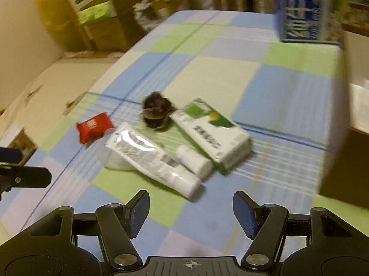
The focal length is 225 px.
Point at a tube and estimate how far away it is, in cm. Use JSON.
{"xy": [155, 159], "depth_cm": 27.3}
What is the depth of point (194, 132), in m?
0.294
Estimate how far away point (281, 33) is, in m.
0.432
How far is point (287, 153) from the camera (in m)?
0.278
